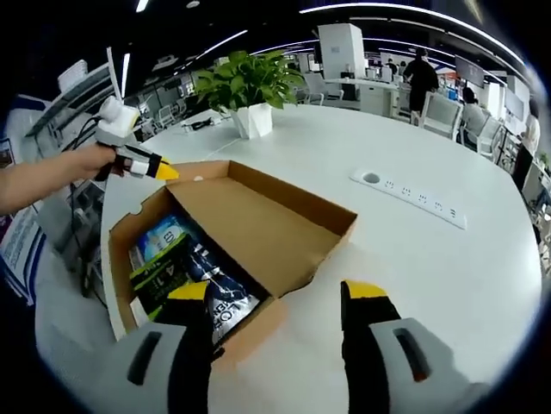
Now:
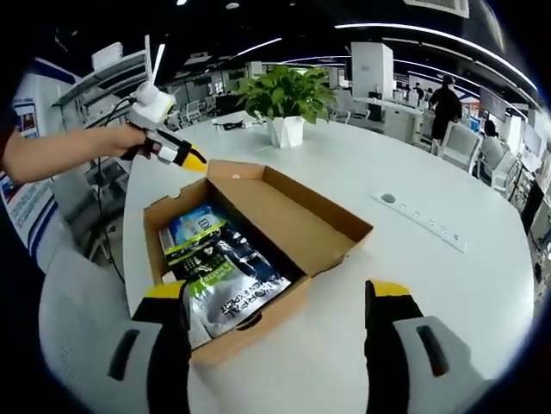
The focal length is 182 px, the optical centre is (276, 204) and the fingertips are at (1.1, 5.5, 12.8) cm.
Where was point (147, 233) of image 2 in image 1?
[113, 257]
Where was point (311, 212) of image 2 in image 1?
[284, 207]
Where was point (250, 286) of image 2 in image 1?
[214, 309]
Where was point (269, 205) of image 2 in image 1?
[233, 206]
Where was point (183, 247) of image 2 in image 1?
[147, 269]
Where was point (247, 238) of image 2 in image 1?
[209, 250]
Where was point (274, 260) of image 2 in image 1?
[238, 275]
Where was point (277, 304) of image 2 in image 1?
[245, 328]
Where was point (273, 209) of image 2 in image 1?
[236, 210]
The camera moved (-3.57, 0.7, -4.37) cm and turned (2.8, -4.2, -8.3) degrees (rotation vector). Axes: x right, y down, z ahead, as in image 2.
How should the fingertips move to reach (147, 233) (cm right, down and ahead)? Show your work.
In image 1: (113, 257)
Lens distortion: too large to triangulate
Estimated depth ≈ 25.0 cm
Right of the camera ≈ -21.9 cm
Down from the camera ≈ 5.0 cm
Offset = (right, down, depth) - fingertips = (-21.9, 5.0, 25.0) - (1.1, 5.5, 12.8) = (-23.0, -0.5, 12.2) cm
Between the fingers? no
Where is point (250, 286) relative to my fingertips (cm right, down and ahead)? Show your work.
In image 1: (214, 309)
Lens distortion: too large to triangulate
Estimated depth ≈ 19.6 cm
Right of the camera ≈ -3.0 cm
Down from the camera ≈ 9.7 cm
Offset = (right, down, depth) - fingertips = (-3.0, 9.7, 19.6) - (1.1, 5.5, 12.8) = (-4.1, 4.2, 6.8) cm
Between the fingers? no
